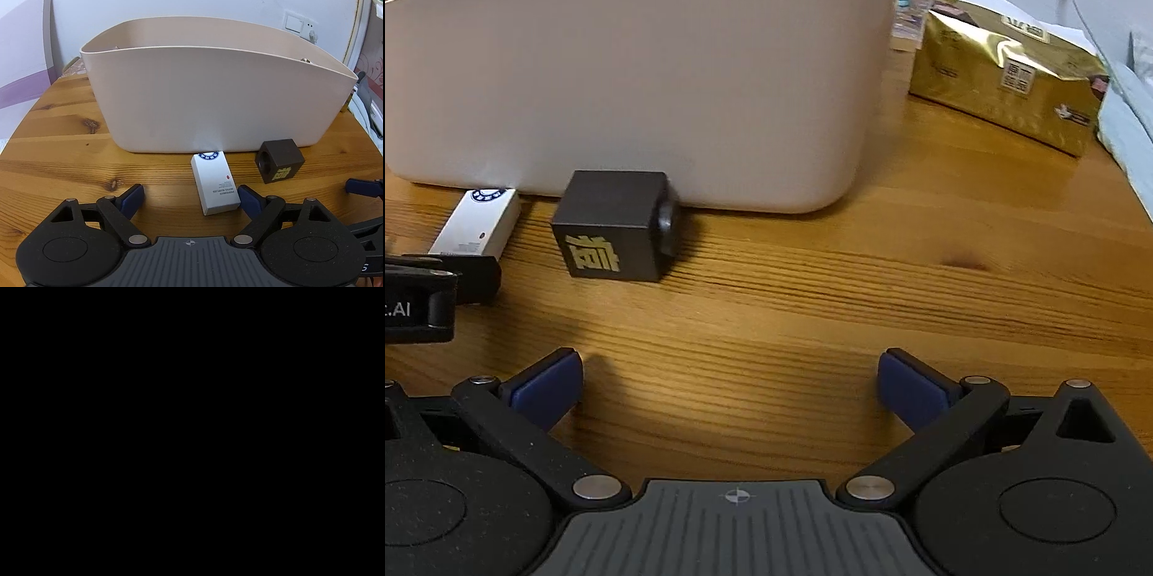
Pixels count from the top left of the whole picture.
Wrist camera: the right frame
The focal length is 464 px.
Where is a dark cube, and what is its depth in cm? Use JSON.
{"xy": [616, 226], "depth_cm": 16.3}
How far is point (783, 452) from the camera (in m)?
0.138
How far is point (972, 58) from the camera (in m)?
0.250
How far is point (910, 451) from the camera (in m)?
0.066
